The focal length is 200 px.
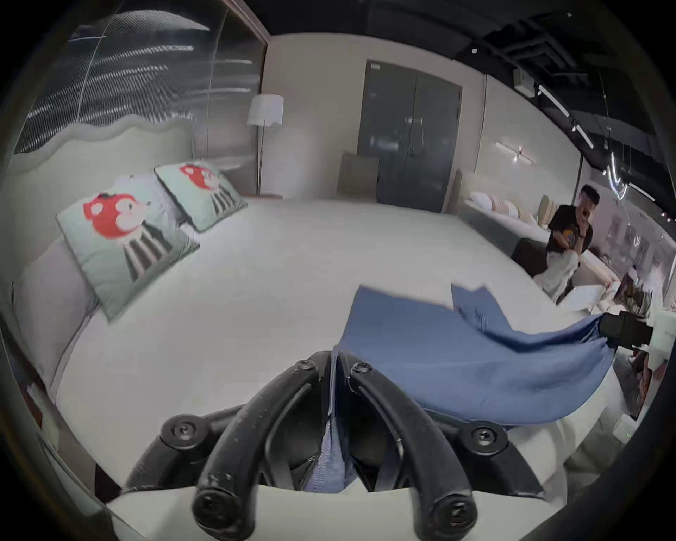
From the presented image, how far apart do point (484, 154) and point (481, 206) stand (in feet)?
3.343

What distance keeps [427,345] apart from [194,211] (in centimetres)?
95.7

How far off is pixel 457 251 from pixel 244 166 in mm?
2294

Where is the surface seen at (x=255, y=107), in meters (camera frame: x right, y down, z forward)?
(-0.813, -1.590, 1.423)

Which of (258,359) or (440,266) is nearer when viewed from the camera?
(258,359)

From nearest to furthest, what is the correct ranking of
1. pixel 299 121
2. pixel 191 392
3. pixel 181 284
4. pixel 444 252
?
pixel 191 392
pixel 181 284
pixel 444 252
pixel 299 121

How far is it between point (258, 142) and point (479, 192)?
3234 mm

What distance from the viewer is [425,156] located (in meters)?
2.381

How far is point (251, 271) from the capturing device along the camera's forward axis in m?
0.523

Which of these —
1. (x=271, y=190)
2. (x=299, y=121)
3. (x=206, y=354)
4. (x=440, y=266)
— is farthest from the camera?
(x=271, y=190)

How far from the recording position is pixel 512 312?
1.461ft

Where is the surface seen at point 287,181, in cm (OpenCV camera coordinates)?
(-70.3, -122.8, 253.1)

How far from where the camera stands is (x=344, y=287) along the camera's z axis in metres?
0.496

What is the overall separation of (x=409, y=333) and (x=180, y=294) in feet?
1.799

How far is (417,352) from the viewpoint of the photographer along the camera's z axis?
1.066 ft

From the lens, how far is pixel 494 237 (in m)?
1.767

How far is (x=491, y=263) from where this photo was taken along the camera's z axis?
27.91 inches

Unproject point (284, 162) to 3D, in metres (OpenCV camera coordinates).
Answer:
(-0.733, -1.458, 2.396)

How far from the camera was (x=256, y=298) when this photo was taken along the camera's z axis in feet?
1.419

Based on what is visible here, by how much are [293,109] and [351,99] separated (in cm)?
76.6

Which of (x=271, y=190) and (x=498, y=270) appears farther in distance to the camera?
(x=271, y=190)

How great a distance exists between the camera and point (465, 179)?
7.653ft

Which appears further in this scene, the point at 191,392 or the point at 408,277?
the point at 408,277
